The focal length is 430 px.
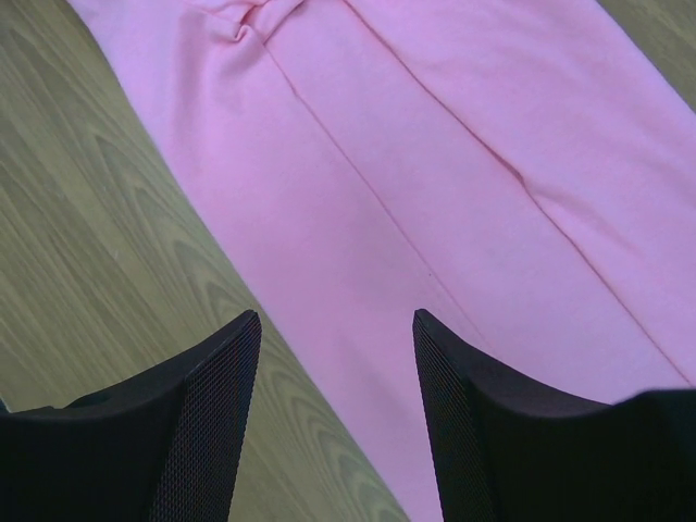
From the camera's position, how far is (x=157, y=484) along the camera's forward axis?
7.3 cm

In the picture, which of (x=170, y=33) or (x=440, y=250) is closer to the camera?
(x=440, y=250)

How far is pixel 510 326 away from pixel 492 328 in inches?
0.41

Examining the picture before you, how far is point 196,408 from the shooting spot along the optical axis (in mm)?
90

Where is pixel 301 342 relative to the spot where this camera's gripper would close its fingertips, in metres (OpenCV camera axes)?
(-0.025, 0.029, 0.118)

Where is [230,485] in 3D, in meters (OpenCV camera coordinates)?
(-0.032, 0.060, 0.115)

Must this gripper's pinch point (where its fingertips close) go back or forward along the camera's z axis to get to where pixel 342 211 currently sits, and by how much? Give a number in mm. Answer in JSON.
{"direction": "forward", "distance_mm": 108}

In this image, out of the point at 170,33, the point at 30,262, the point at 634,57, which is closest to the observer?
the point at 634,57

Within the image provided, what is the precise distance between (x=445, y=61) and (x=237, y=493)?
0.297 meters

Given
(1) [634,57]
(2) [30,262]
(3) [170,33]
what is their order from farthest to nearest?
(2) [30,262] → (3) [170,33] → (1) [634,57]

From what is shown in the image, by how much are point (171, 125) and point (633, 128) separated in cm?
27.1

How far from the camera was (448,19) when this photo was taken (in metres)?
0.237

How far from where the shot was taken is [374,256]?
25.5 centimetres

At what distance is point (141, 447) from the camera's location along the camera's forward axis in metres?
0.068

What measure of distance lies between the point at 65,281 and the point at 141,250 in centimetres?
6.4

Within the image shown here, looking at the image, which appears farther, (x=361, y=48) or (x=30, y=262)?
(x=30, y=262)

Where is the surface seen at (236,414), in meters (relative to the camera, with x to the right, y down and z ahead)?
(-0.032, 0.042, 0.120)

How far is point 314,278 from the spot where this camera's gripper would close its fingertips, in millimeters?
115

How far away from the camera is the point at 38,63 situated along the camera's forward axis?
289 mm

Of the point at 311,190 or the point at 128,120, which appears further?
the point at 128,120

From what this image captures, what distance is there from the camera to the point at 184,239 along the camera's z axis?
27.8 cm

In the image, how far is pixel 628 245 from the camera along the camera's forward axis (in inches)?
9.09

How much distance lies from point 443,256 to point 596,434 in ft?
0.679

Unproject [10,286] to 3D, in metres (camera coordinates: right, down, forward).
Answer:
(-0.244, 0.016, 0.305)

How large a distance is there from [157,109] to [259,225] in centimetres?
10.2

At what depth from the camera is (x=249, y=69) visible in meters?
0.261

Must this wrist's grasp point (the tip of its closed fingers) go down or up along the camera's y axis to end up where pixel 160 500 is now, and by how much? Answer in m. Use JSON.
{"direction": "down", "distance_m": 0.022}
